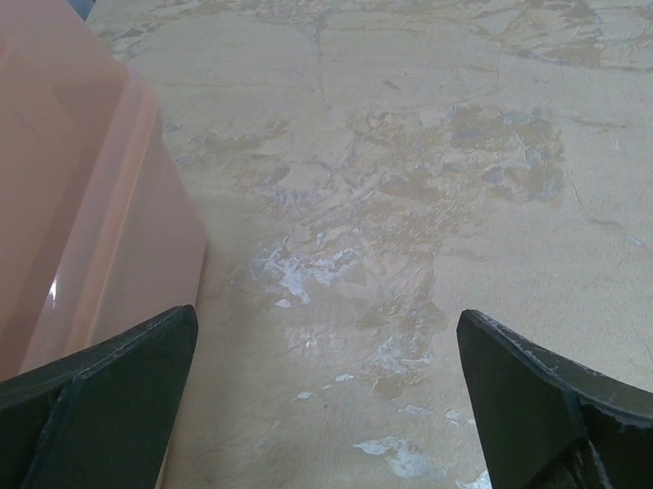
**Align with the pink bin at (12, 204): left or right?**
left

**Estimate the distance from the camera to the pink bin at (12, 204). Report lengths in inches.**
4.7

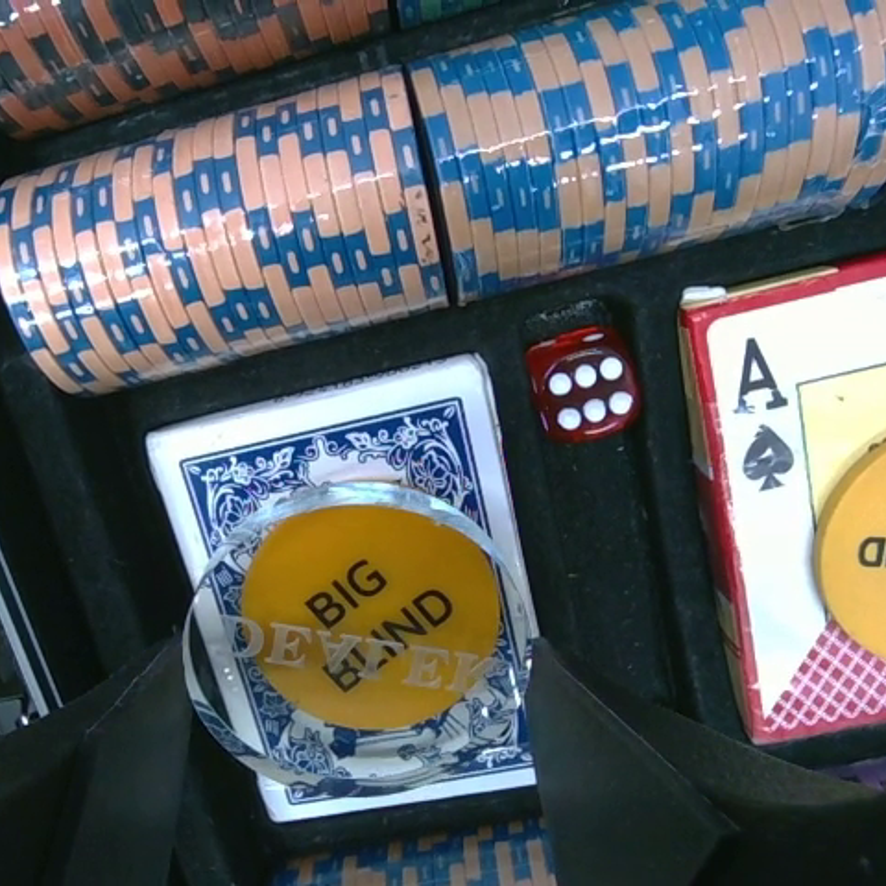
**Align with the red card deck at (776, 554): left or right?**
right

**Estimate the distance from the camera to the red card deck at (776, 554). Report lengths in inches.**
5.8

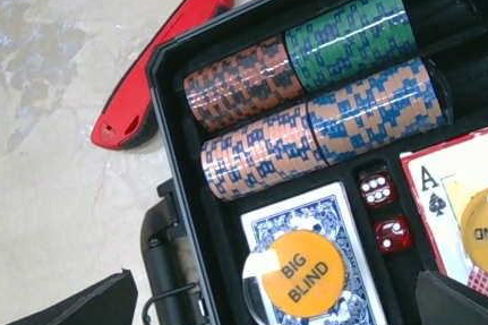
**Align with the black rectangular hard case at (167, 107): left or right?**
left

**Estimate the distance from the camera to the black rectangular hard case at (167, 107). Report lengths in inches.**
11.8

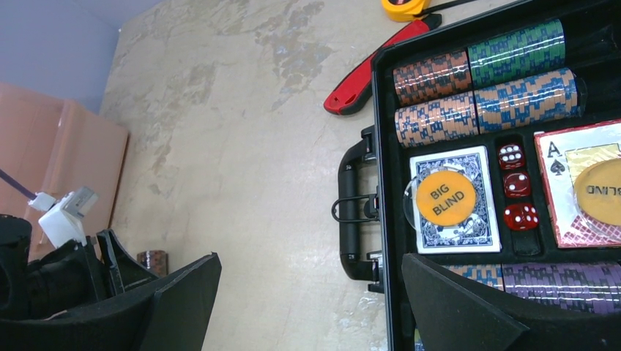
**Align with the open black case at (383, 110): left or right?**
right

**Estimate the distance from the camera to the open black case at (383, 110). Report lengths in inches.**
12.2

